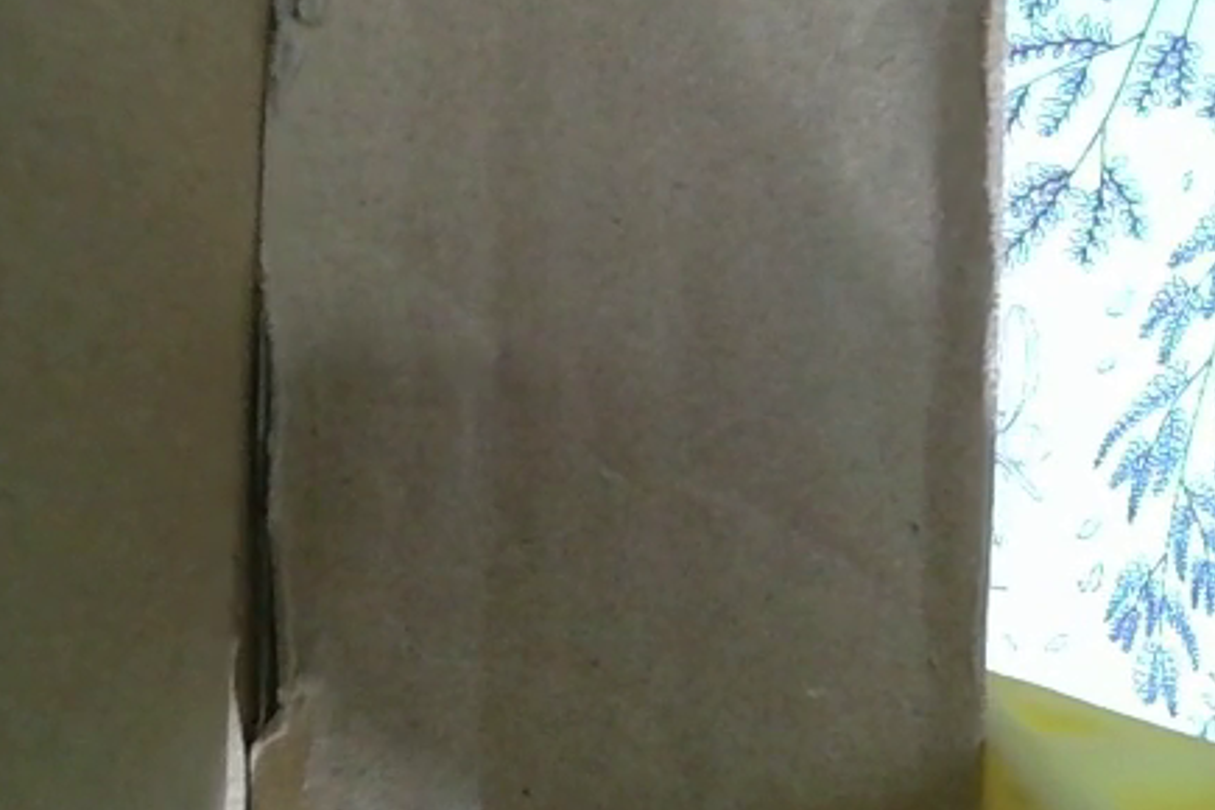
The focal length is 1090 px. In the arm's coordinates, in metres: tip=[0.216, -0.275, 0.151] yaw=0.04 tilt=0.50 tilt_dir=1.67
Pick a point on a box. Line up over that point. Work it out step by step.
Box: pixel (470, 434)
Where the gripper would land: (597, 729)
Gap right in the picture ≈ -0.008 m
Gap up in the picture ≈ 0.027 m
Picture right, in the arm's axes = (cos(yaw), sin(yaw)) = (cos(0.04), sin(0.04)) = (0.999, 0.040)
Picture up, in the arm's axes = (-sin(yaw), cos(yaw)) = (-0.040, 0.999)
Move = gap right × picture right + gap up × picture up = -0.008 × (0.999, 0.040) + 0.027 × (-0.040, 0.999) = (-0.009, 0.027) m
New position = tip + move = (0.216, -0.275) + (-0.009, 0.027) = (0.207, -0.248) m
Length of the move = √((-0.009)² + 0.027²) = 0.028 m
Lined up to begin with (within 0.02 m)? 0.028 ≥ 0.02, so no
